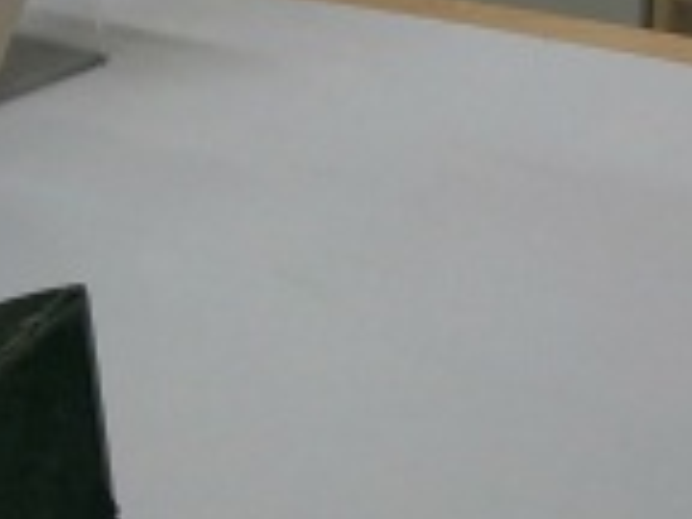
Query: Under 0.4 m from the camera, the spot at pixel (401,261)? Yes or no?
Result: yes
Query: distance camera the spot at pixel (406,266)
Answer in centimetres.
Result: Estimated at 30.2 cm.
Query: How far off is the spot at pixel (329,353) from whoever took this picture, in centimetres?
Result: It's 26.9 cm away.
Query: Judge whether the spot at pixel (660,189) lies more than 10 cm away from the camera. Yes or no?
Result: yes
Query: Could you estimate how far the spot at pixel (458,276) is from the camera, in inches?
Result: Maybe 11.6 in.
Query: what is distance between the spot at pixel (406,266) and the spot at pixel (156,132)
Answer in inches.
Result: Approximately 5.6 in.
